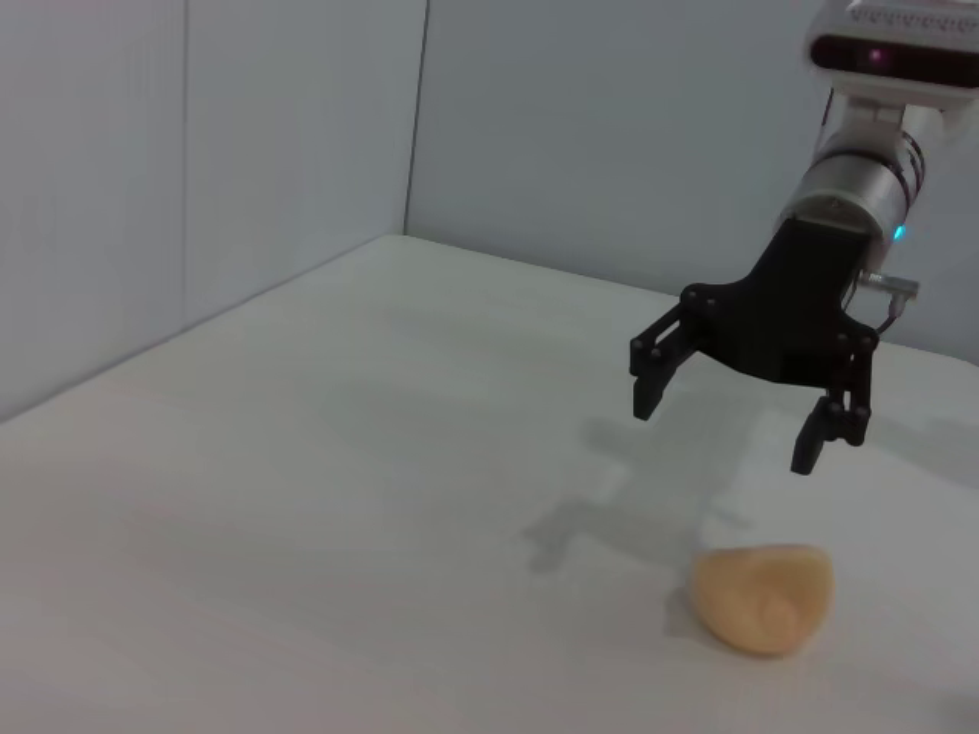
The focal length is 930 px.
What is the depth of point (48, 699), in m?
0.34
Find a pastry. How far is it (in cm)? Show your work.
Pixel: (764, 598)
Opposite edges: (690, 600), (832, 600)
Size in pixels = 832 − 690 = 142 px
Actual size ≈ 6.5 cm
Distance from the camera = focal length × actual size ÷ size in pixels = 930 × 6.5 ÷ 142 = 42.6 cm
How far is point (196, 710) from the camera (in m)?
0.35
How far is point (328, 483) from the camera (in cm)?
50.3
